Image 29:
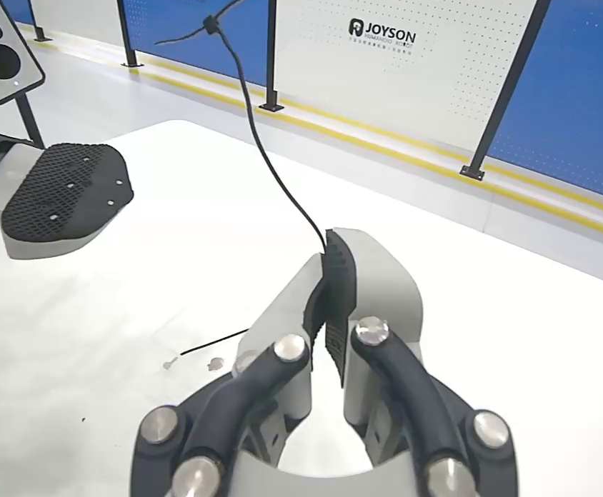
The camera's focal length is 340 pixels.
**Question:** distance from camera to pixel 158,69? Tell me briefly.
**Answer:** 2.93 m, roughly.

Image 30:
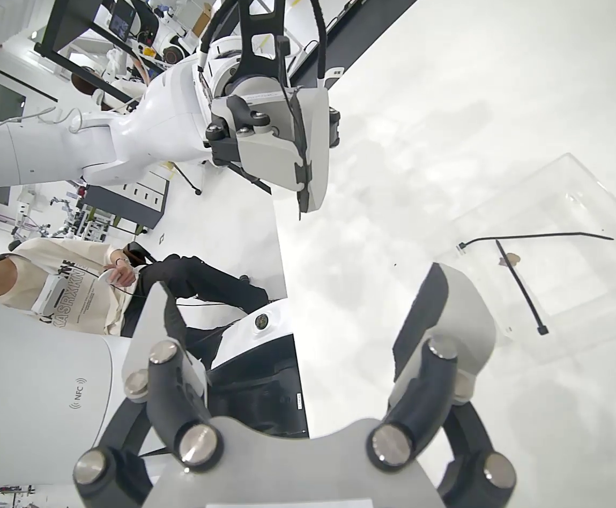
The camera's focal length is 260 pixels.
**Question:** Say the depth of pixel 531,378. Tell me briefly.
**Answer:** Close to 0.17 m.

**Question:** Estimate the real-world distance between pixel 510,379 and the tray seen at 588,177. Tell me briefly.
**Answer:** Looks like 0.16 m.

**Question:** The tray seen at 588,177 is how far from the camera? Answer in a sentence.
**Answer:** The camera is 0.18 m from the tray seen at 588,177.

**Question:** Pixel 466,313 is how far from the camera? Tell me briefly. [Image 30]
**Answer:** 0.08 m or so.

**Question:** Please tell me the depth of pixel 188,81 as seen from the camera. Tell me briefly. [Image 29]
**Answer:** Looks like 2.74 m.

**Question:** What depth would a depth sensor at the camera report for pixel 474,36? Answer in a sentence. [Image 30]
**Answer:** Its depth is about 0.29 m.

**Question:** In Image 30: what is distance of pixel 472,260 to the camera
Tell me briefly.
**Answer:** 0.22 m.

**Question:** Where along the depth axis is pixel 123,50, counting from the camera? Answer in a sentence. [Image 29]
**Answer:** It's about 3.21 m away.

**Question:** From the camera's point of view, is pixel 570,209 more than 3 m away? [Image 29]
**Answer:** no

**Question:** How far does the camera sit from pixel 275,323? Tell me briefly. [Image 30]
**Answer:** Approximately 0.64 m.

